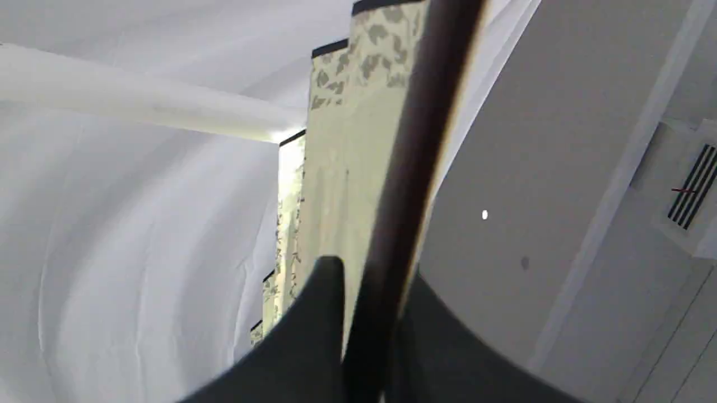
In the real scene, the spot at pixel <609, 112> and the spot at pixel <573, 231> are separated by 76 centimetres, point to point.
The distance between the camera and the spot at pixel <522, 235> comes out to 319 centimetres.
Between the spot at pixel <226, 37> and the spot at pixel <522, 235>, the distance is 250 centimetres.
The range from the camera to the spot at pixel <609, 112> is 267 centimetres.
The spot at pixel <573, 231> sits 303 centimetres from the camera.
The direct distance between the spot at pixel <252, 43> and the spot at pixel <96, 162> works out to 49 centimetres.
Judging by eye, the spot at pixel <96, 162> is 127 centimetres from the camera.
